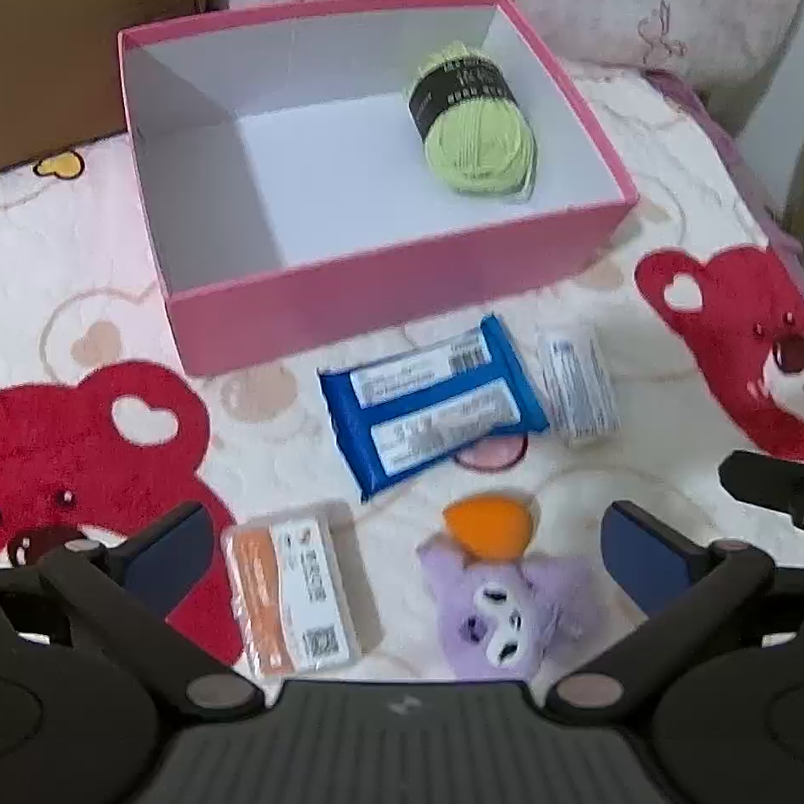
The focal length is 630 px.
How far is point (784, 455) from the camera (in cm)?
44.0
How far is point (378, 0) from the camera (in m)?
0.395
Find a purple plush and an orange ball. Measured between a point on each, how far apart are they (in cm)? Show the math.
Purple plush: at (503, 618), depth ≈ 32.8 cm
Orange ball: at (486, 525), depth ≈ 35.8 cm
Gap in the image plane ≈ 4.8 cm
Depth gap = 35.8 - 32.8 = 3.0 cm
Distance = √(gap in the image plane² + depth gap²) = √(4.8² + 3.0²) = 5.7 cm
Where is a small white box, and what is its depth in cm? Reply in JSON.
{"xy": [575, 390], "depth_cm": 41.2}
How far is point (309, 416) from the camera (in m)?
0.393
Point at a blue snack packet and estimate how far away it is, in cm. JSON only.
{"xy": [436, 415], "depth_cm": 39.1}
